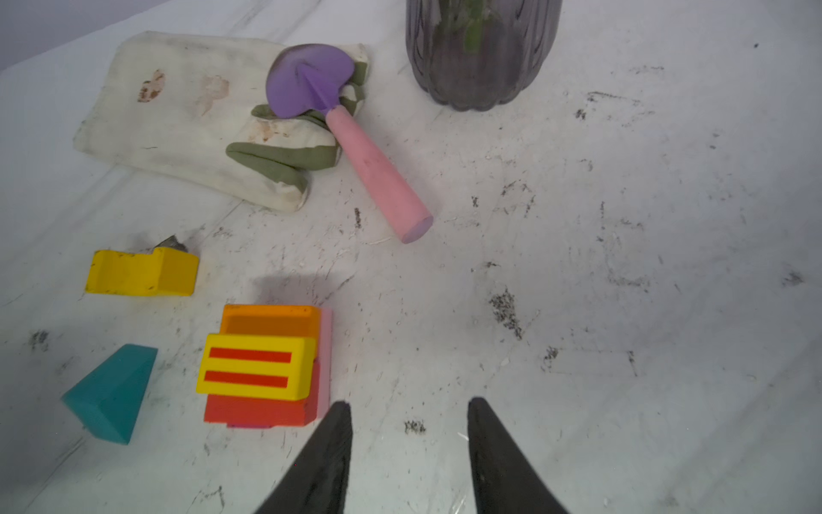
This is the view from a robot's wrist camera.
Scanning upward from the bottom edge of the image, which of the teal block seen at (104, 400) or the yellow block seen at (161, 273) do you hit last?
the yellow block

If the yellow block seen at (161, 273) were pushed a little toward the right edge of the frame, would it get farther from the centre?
no

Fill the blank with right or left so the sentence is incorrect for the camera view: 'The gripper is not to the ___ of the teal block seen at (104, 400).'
right

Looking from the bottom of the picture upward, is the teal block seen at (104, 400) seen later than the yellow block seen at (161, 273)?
no

